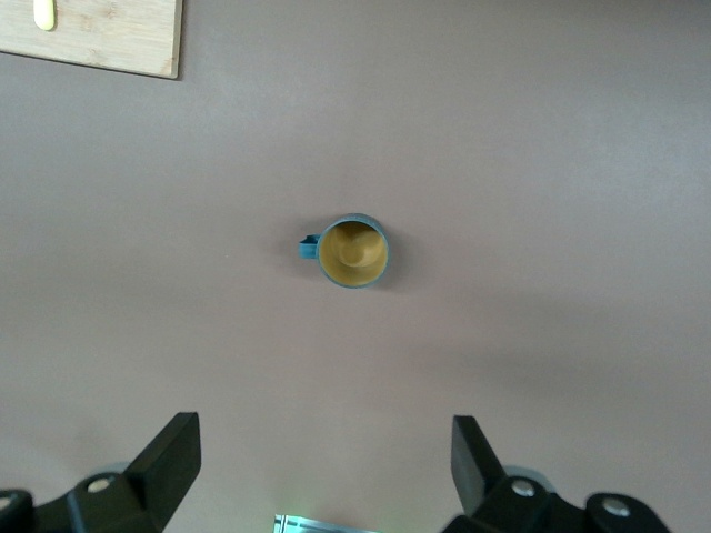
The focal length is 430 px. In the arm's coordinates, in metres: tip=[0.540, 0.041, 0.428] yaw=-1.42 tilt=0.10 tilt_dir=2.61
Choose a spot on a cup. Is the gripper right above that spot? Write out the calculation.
Cup: at (351, 250)
Where the gripper would land: (367, 251)
Error right in the picture ≈ -0.021 m
Error up in the picture ≈ 0.001 m
Picture right, in the arm's axes = (cos(yaw), sin(yaw)) = (cos(-1.42), sin(-1.42)) = (0.150, -0.989)
Picture up, in the arm's axes = (-sin(yaw), cos(yaw)) = (0.989, 0.150)
Move = error right * picture right + error up * picture up = -0.021 * (0.150, -0.989) + 0.001 * (0.989, 0.150) = (-0.002, 0.021) m
Goal = tip + move = (0.540, 0.041) + (-0.002, 0.021) = (0.538, 0.062) m
Length of the move = sqrt((-0.002)^2 + 0.021^2) = 0.021 m
Lined up (within 0.02 m)? 0.021 >= 0.02, so no
